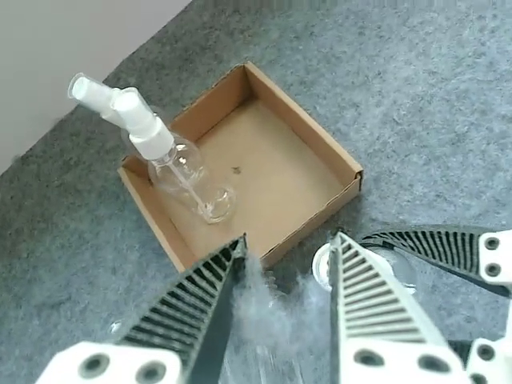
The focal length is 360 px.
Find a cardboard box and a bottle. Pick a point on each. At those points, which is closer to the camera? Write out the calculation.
Cardboard box: at (292, 176), depth: about 31.7 cm
Bottle: at (178, 172), depth: about 24.8 cm
Comparison: 24.8 < 31.7
Answer: bottle
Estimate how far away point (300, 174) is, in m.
0.316
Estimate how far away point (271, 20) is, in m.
0.387
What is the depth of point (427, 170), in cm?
28.9
